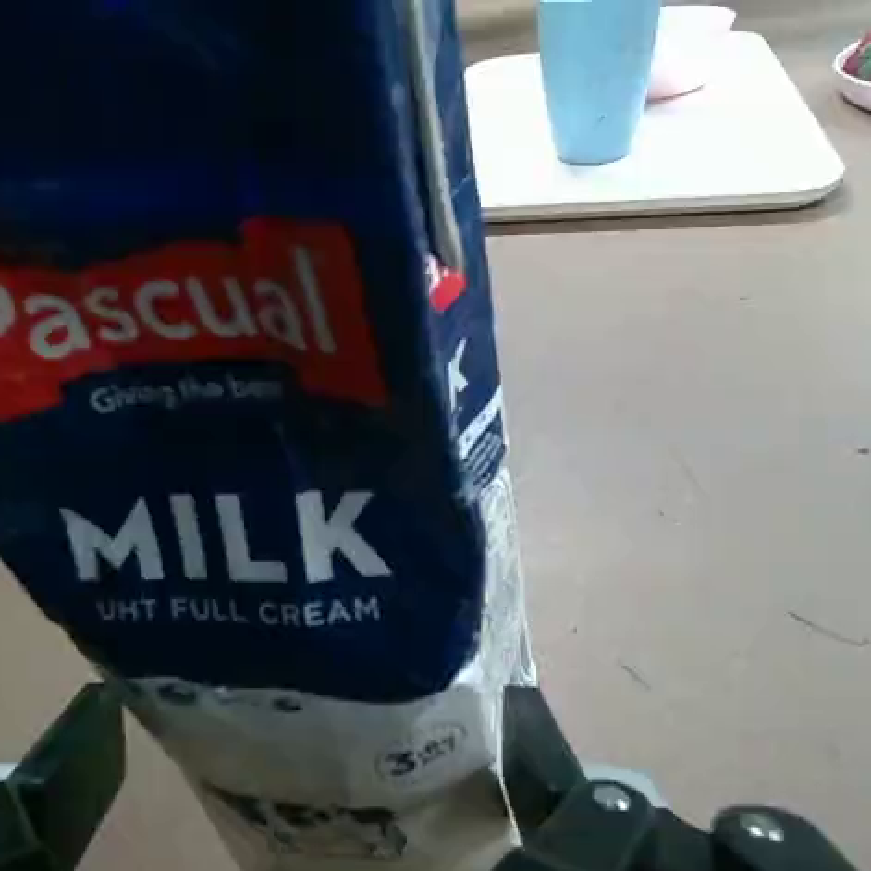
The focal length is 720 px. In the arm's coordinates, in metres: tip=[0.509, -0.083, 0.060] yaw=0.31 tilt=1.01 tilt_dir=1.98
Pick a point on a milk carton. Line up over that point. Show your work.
Milk carton: at (226, 407)
Going straight down, the gripper lands at: (363, 818)
Error right in the image ≈ 0.010 m, after correcting for the viewing angle (in raw pixels, the point is left of the landing spot)
Error up in the image ≈ -0.021 m, after correcting for the viewing angle (in raw pixels, the point is above the landing spot)
Image right, in the arm's axes = (cos(yaw), sin(yaw)) = (cos(0.31), sin(0.31)) = (0.952, 0.305)
Image up, in the arm's axes = (-sin(yaw), cos(yaw)) = (-0.305, 0.952)
Move = error right × image right + error up × image up = 0.010 × (0.952, 0.305) + (-0.021) × (-0.305, 0.952) = (0.016, -0.017) m
New position = tip + move = (0.509, -0.083) + (0.016, -0.017) = (0.525, -0.100) m
Length of the move = √(0.016² + (-0.017)²) = 0.023 m
Lined up before the move (within 0.02 m)? 0.023 ≥ 0.02, so no
